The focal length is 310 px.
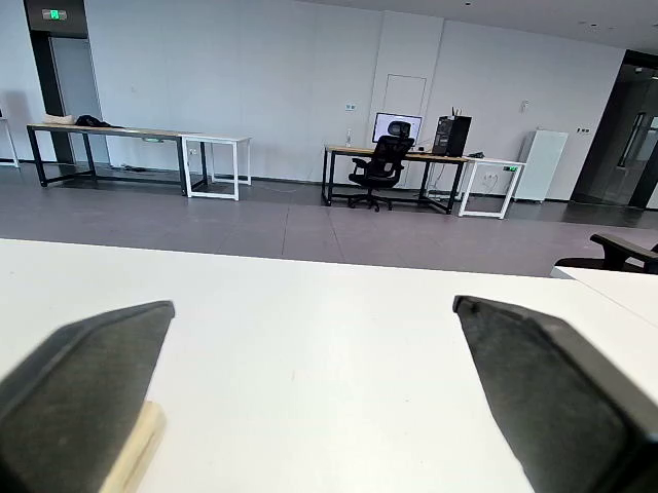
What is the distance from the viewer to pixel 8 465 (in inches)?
1.59

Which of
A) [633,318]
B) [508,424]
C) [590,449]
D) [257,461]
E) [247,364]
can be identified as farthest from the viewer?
[633,318]

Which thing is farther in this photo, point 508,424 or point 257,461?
point 257,461

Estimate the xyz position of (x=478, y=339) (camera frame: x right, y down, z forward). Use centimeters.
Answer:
(4.2, 2.0, 8.7)

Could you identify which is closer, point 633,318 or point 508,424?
point 508,424

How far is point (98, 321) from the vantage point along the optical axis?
6.5 cm

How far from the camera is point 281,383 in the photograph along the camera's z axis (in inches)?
8.42

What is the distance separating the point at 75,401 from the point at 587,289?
51.9cm

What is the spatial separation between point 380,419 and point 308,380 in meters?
0.054

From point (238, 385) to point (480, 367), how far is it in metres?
0.168

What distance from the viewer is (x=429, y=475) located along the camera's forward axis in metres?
0.167

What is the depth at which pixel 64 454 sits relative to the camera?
0.167ft

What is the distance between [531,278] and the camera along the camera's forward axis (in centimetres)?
41.9

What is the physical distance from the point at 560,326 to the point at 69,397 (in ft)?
0.307

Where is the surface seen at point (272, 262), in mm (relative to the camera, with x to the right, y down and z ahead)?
(-67, -7, 382)

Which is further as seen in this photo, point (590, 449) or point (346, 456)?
point (346, 456)

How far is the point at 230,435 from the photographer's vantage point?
0.177 metres

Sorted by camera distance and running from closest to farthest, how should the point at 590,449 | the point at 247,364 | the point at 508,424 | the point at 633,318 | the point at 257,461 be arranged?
the point at 590,449
the point at 508,424
the point at 257,461
the point at 247,364
the point at 633,318

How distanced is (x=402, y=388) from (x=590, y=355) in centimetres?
17.5

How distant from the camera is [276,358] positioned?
0.773 feet

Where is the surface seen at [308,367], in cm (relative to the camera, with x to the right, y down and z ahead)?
(-1.3, 7.3, 23.0)

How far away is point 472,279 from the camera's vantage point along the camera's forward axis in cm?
39.5

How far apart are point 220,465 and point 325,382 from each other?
81mm
